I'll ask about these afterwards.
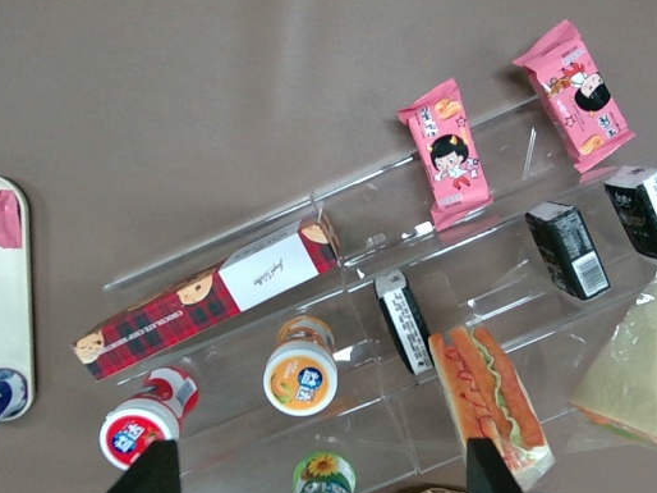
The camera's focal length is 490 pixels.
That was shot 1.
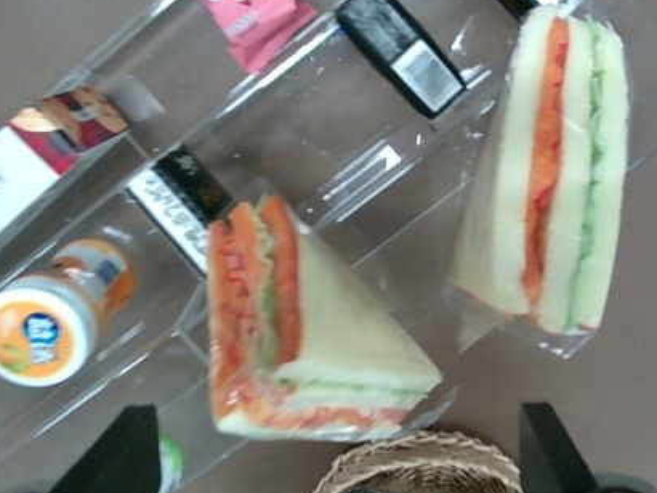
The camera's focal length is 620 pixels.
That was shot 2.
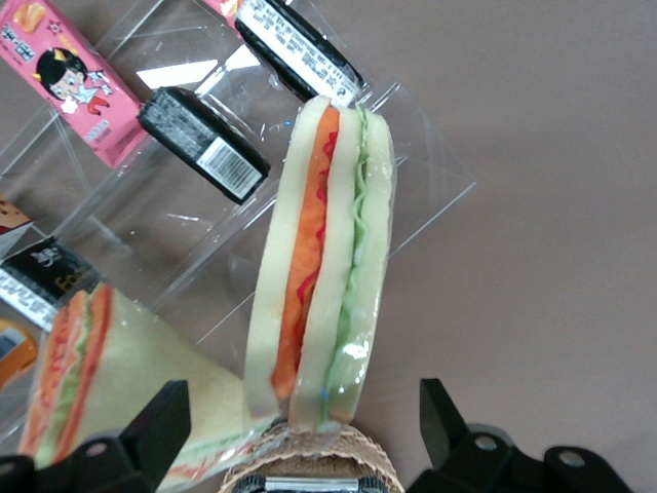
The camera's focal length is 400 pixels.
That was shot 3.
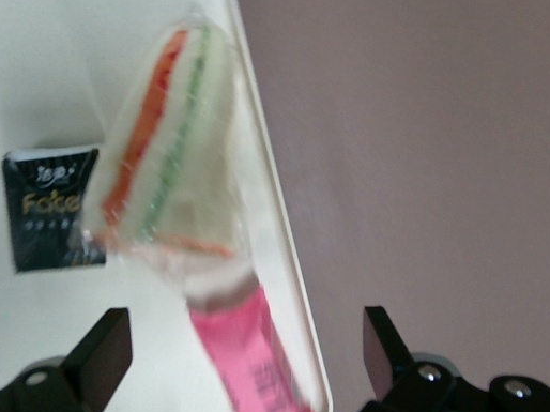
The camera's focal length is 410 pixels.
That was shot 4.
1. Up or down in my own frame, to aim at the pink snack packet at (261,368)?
In the camera picture, the vertical way to aim at the pink snack packet at (261,368) is down.
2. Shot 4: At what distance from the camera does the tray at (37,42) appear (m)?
The camera sees the tray at (37,42) at a depth of 0.26 metres.
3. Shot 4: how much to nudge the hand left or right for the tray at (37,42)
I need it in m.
Taken left-right from the claw, the tray at (37,42) is located 0.14 metres to the left.
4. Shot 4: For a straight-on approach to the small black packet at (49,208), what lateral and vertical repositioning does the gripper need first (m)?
The alignment correction needed for the small black packet at (49,208) in the tool frame is 0.12 metres to the left and 0.02 metres up.
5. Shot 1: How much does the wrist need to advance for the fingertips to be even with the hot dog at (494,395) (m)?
The approach-axis offset between the TCP and the hot dog at (494,395) is 0.16 metres.
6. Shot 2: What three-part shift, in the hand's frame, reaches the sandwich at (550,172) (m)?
Expressed in the hand's own frame, the displacement to the sandwich at (550,172) is 0.08 metres to the right, 0.05 metres up and 0.10 metres forward.
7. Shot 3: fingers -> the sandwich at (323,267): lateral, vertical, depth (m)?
Measured from the fingertips in the gripper frame, the sandwich at (323,267) lies 0.01 metres to the right, 0.04 metres up and 0.02 metres forward.
